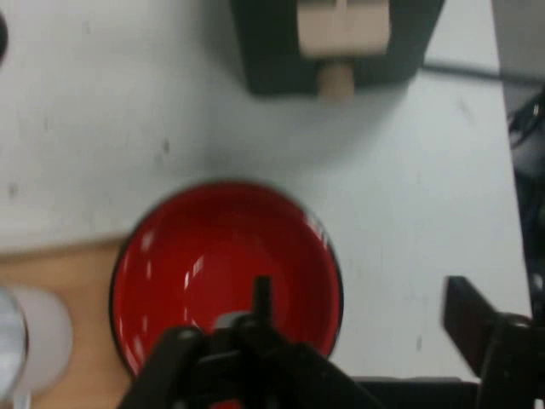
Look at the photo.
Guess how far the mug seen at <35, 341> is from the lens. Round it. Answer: Looks like 0.34 m.
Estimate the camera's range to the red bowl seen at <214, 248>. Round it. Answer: It's roughly 0.39 m from the lens.
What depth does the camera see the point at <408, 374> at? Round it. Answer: Somewhere near 0.38 m.
